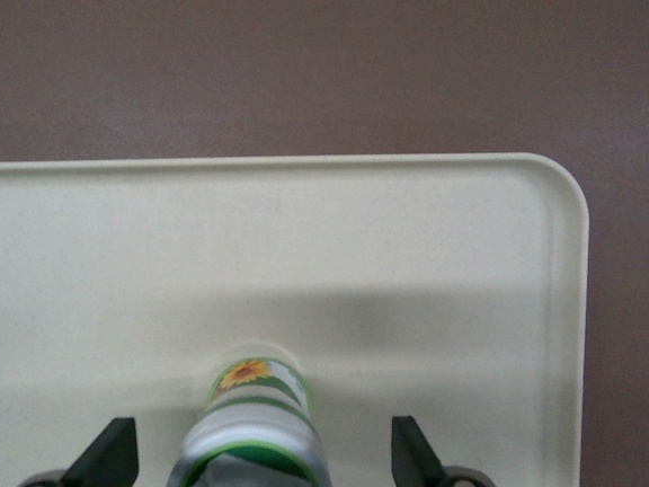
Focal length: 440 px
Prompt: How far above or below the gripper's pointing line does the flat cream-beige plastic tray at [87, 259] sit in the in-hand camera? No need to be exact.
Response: 5 cm up

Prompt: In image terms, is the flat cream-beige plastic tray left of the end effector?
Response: yes

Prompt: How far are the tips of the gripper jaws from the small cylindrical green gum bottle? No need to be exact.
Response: 2 cm

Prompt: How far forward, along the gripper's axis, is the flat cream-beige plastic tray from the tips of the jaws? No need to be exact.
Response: 6 cm

